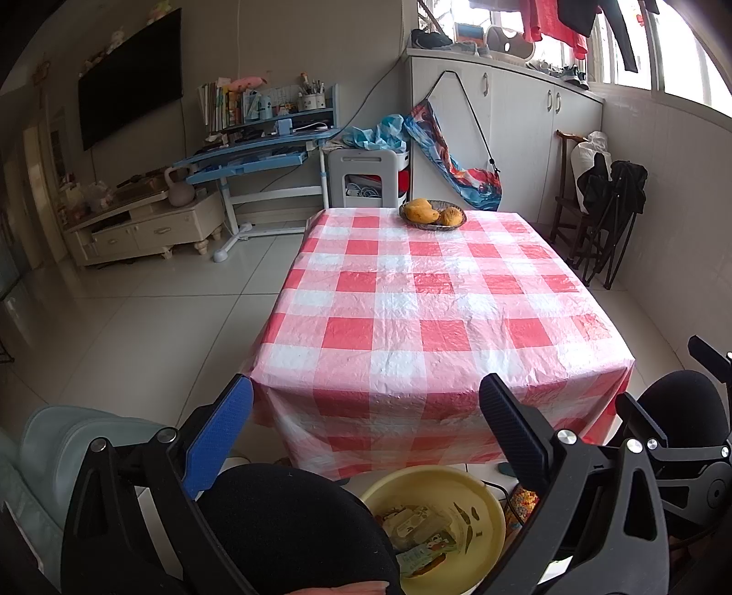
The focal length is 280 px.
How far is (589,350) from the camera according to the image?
0.27m

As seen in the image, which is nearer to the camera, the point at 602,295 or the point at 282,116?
the point at 602,295

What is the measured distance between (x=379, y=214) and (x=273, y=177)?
1.20 m

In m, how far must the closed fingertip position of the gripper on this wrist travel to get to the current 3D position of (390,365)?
0.16

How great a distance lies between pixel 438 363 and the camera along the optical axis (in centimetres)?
28.5

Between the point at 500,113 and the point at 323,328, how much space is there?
4.625 feet

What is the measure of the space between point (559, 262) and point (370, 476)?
0.60 m

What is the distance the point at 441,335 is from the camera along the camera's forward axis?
0.32 metres

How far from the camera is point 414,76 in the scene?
1003mm

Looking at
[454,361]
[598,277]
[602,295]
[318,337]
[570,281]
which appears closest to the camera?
[454,361]

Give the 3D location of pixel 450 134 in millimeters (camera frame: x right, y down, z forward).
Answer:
(420, -790, 1156)

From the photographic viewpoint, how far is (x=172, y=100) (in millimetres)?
1132

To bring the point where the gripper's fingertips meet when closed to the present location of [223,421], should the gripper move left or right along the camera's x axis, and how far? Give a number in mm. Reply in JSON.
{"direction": "left", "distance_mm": 51}

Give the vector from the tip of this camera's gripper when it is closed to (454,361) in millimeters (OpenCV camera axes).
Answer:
(97, 33, 155)

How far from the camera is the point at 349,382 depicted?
10.58 inches

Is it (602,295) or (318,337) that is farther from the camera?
(602,295)

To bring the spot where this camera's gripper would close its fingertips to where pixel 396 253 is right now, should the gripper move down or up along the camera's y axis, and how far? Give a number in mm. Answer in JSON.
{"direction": "up", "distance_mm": 111}

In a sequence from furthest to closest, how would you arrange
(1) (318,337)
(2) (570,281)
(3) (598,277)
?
1. (3) (598,277)
2. (2) (570,281)
3. (1) (318,337)

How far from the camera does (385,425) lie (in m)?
0.30

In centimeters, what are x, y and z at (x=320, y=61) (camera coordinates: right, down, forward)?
(-23.6, -127.3, 111.1)

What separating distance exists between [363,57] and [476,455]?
1.70 meters

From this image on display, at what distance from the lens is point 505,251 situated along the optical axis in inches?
18.81

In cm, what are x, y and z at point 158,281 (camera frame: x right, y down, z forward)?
(-113.7, -9.0, 125.9)

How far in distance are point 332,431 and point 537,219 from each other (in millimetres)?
1649

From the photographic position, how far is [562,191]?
1.24m

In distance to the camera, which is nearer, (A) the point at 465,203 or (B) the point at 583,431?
(B) the point at 583,431

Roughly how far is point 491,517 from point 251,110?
1812 mm
